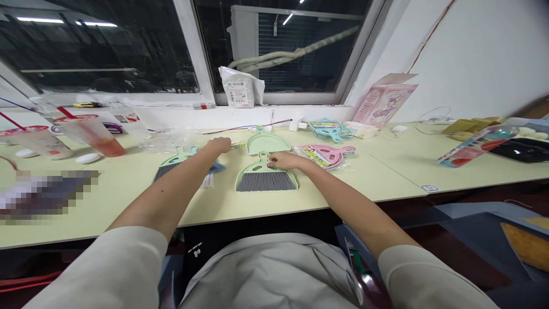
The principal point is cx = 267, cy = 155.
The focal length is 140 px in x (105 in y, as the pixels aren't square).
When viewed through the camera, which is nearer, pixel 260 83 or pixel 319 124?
pixel 260 83

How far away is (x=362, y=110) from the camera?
2.460ft

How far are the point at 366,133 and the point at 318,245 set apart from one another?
66.2cm

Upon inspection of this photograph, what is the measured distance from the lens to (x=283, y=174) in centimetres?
42.1

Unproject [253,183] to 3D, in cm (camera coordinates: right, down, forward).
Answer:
(-4.0, 10.9, 39.3)

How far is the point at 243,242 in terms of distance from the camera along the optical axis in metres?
0.35

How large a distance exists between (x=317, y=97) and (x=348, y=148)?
21.44 inches

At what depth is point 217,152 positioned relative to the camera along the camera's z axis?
401 millimetres

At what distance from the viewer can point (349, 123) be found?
0.73 metres

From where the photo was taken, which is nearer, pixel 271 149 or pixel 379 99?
pixel 271 149

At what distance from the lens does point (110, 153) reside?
0.50 meters

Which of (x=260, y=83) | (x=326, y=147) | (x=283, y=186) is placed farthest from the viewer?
(x=260, y=83)

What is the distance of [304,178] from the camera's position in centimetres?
42.1

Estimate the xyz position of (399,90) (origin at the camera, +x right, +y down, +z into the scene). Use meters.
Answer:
(0.606, -0.391, 0.620)

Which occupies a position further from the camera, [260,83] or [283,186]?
[260,83]

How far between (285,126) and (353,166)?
0.46m

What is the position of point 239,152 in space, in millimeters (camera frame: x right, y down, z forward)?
(-121, -18, 596)

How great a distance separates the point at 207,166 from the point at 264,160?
191 mm

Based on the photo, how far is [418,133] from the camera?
0.81 metres

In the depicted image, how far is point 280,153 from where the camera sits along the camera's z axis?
1.334ft

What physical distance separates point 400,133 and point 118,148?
1362 mm

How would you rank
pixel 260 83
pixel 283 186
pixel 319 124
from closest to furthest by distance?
pixel 283 186
pixel 260 83
pixel 319 124

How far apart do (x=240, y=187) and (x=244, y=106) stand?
537mm
